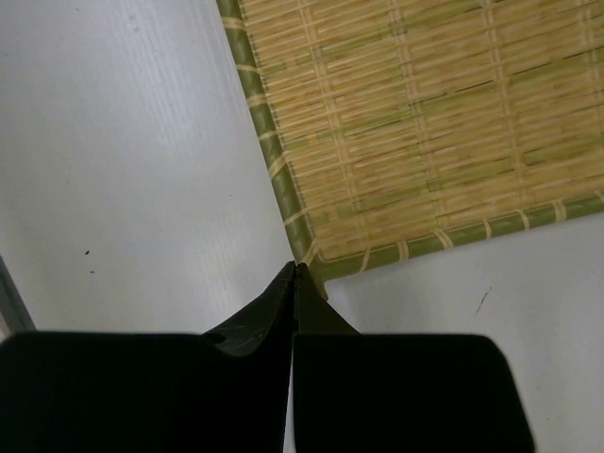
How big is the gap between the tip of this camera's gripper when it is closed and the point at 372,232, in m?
0.046

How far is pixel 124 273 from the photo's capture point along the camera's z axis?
19.8cm

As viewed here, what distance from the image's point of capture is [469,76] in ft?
0.513

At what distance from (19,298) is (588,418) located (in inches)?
12.42

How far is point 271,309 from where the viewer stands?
3.76 inches

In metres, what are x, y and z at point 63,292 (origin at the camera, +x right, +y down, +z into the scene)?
(-0.138, 0.038, 0.204)

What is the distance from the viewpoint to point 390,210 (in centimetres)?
17.2

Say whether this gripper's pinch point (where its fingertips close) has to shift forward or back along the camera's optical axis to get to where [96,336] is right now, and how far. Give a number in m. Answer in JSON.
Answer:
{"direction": "back", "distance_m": 0.115}

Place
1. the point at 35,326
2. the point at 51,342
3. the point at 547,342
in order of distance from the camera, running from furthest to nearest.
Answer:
the point at 35,326 → the point at 547,342 → the point at 51,342

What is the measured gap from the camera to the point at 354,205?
173 millimetres

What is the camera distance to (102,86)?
175mm

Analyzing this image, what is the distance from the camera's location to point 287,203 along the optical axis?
17.5 centimetres

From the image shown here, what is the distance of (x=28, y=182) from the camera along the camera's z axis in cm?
19.1

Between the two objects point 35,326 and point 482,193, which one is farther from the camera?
point 35,326

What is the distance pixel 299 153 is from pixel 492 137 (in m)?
0.085

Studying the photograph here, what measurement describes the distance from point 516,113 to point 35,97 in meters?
0.225

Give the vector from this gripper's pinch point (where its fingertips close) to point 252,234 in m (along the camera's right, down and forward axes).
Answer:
(-0.023, -0.014, 0.036)

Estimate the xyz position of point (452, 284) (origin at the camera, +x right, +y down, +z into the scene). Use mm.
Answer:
(69, 30, 180)

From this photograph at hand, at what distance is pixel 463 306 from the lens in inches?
7.18

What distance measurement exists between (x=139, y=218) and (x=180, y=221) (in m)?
0.022

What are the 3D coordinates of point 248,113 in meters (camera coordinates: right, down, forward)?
(-0.029, -0.051, 0.171)

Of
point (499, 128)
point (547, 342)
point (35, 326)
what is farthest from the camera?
point (35, 326)

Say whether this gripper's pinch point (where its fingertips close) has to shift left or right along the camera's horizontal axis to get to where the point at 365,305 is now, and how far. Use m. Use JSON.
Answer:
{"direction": "right", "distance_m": 0.034}

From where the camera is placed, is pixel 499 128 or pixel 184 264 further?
pixel 184 264

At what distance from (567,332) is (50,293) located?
10.79 inches

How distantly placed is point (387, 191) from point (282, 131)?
5.5cm

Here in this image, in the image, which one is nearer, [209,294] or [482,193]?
[482,193]
